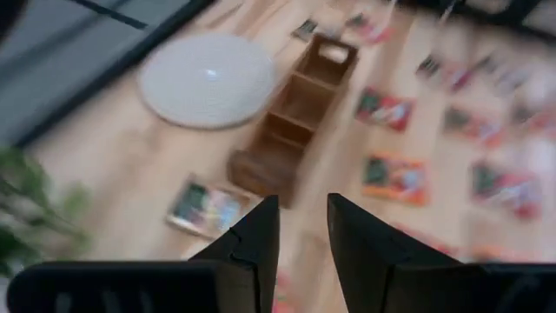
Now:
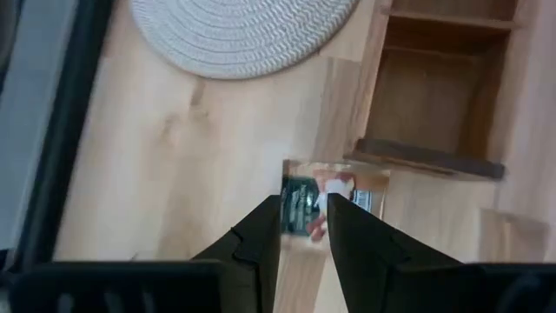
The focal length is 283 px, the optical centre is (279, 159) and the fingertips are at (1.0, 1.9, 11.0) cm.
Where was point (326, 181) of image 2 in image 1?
[213, 190]
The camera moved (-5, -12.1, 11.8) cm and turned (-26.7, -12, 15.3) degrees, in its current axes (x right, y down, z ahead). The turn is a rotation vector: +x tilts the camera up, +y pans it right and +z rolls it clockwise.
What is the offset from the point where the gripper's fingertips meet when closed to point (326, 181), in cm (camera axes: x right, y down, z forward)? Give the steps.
Match in image 1: (213, 190)
Lens distortion: small
Corrected for the turn = (213, 190) rotated by (26.7, 12, -15.3) degrees = (265, 65)
Shift in y = 65 - 181 = -116 px
Pixels from centre = 65 - 159 = -94 px
Depth = (focal length * move down - pixels from centre * move ahead) / shift = (283 * (-12.1) - (-94) * 11.8) / (-116) = (-3424.3 - (-1109.2)) / (-116) = -2315.1 / (-116) = 20.0 cm
Right of the camera = (x - centre x) * depth / focal length = (326 - 279) * 20.0 / 283 = 3.3 cm
Down from the camera = (y - centre y) * depth / focal length = (181 - 159) * 20.0 / 283 = 1.6 cm
Offset = (right, down, depth) - fingertips = (3.3, 1.6, 20.0) - (1.0, 1.9, 11.0) = (2.3, -0.3, 9.0) cm
Between the fingers? no
